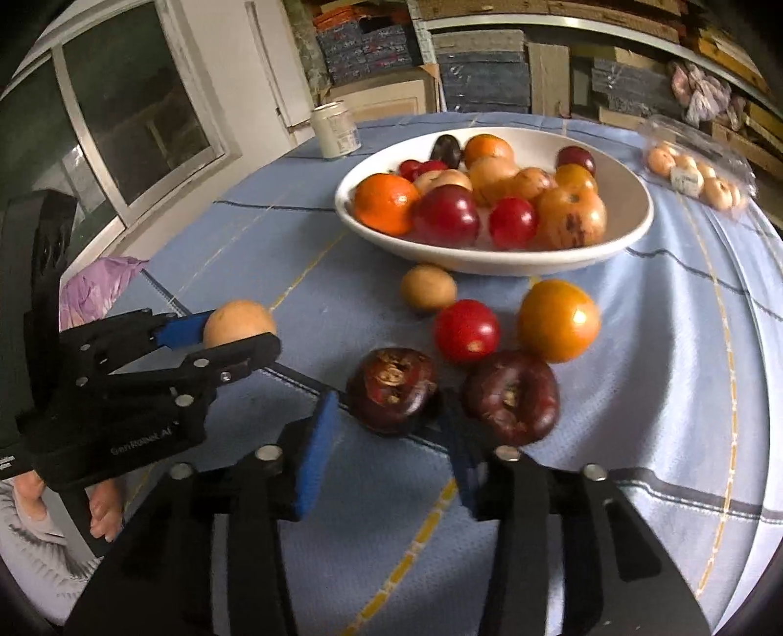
the small red tomato at (466, 328) width, estimated	2.8 centimeters
less depth (the small red tomato at (466, 328) vs the white bowl)	The small red tomato
depth to the dark purple fruit at (509, 392)	10.5 centimeters
